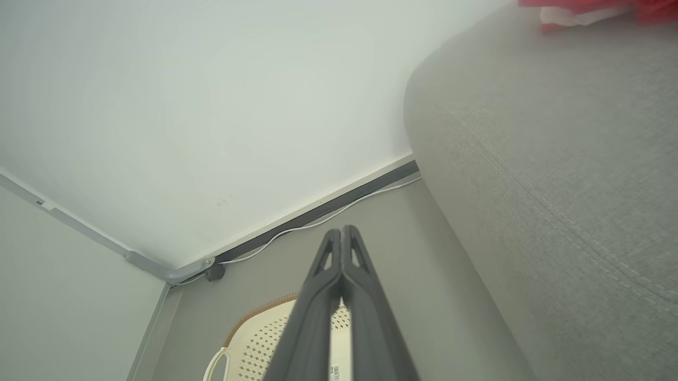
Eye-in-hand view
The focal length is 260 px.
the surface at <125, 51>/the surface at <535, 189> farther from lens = the surface at <125, 51>
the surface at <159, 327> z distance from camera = 84.6cm
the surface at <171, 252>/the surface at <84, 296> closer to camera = the surface at <84, 296>
